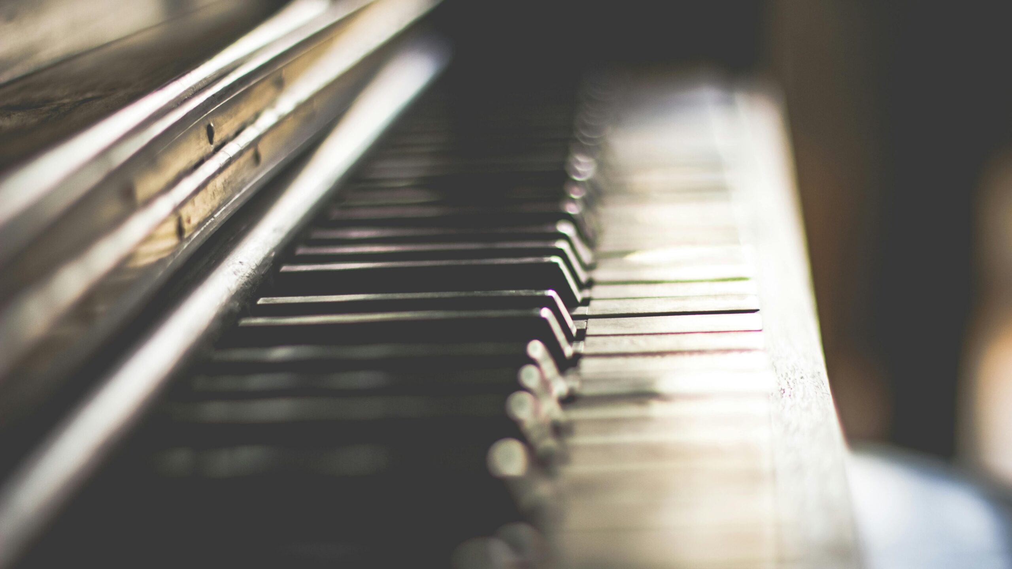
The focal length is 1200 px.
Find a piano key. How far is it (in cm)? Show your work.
Location: (354, 383)
Edges: (178, 395), (518, 380)
Apparent span = sqrt((518 - 178)**2 + (395 - 380)**2) = 340 px
Physical span ~ 8.7 cm
Distance = focal length * physical span / apparent span = 1200 * 8.7 / 340 = 30.7 cm
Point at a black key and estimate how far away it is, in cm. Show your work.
Location: (404, 329)
Edges: (221, 338), (559, 329)
Apparent span = sqrt((559 - 221)**2 + (338 - 329)**2) = 338 px
Physical span ~ 9.3 cm
Distance = focal length * physical span / apparent span = 1200 * 9.3 / 338 = 33.0 cm
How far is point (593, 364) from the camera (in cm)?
32.2
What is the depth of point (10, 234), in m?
0.251
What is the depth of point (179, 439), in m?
0.287
